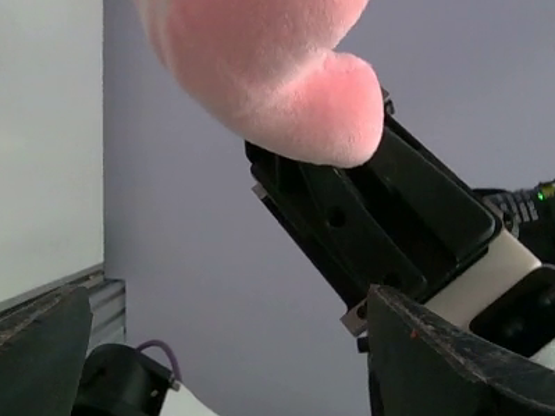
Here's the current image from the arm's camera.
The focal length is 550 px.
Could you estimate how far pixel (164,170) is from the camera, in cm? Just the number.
71.9
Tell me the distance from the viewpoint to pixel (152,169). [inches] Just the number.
28.3
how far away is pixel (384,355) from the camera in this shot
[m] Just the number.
0.138
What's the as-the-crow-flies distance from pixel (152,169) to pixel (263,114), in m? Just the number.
0.579
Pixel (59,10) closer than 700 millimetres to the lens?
yes
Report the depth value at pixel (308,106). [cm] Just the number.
17.1
